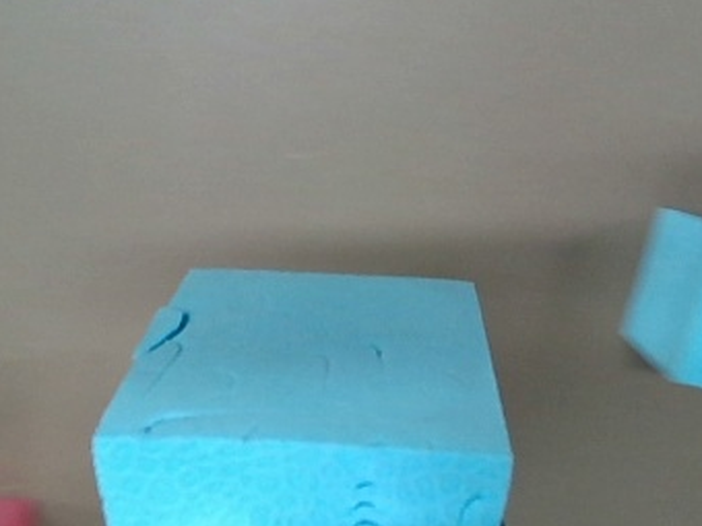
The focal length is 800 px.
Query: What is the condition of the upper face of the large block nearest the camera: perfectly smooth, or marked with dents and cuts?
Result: Marked with dents and cuts
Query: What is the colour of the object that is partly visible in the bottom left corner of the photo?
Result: The object in the bottom left corner is pinkish red.
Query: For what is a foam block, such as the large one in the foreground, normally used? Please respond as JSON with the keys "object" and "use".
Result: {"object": "foam block", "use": "stacking and building in play"}
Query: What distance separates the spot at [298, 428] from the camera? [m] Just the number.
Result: 0.115
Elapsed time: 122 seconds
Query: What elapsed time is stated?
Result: The stated elapsed time is 122 seconds.
